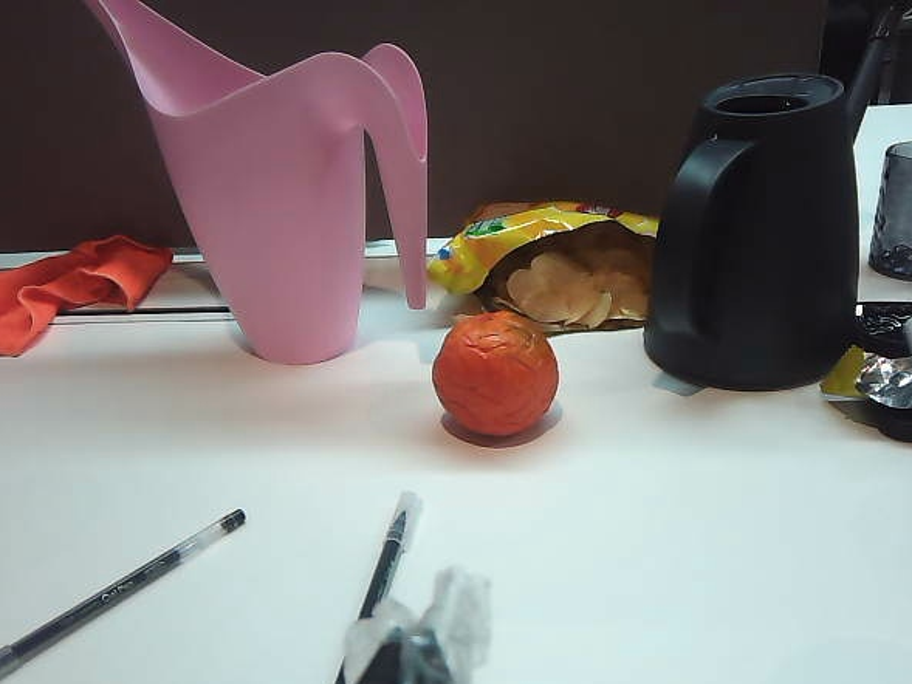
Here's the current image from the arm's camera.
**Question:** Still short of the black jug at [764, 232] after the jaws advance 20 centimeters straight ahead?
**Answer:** yes

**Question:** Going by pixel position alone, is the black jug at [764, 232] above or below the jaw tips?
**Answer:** above

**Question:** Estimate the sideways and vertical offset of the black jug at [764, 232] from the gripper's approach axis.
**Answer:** 16.8 centimeters right and 6.5 centimeters down

